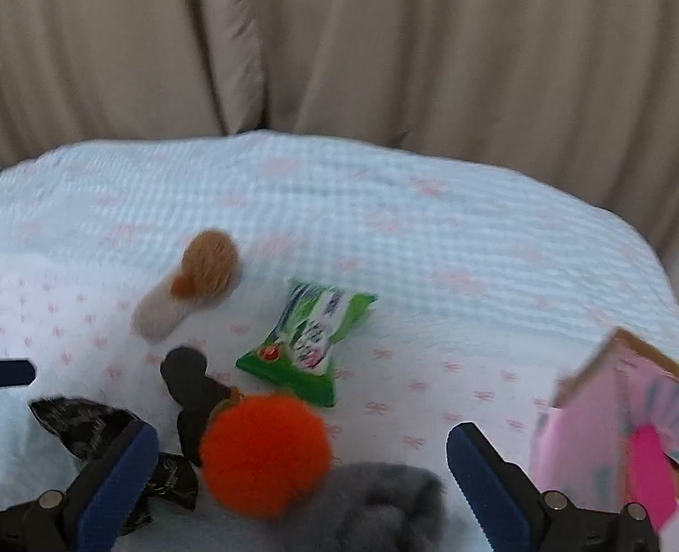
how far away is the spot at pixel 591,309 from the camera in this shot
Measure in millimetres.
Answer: Looks like 348 mm.
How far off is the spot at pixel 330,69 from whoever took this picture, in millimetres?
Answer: Maybe 531 mm.
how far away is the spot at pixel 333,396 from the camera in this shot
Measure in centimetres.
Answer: Roughly 22.5 cm.
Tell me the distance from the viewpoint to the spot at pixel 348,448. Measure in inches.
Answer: Approximately 8.3 in.
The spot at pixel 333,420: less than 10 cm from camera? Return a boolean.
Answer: false
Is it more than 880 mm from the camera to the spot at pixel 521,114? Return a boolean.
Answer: false
